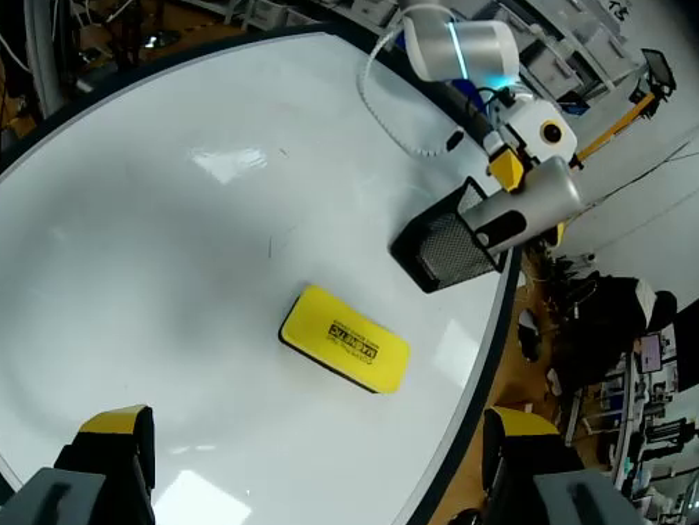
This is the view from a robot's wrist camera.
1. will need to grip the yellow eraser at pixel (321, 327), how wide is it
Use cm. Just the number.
4.9
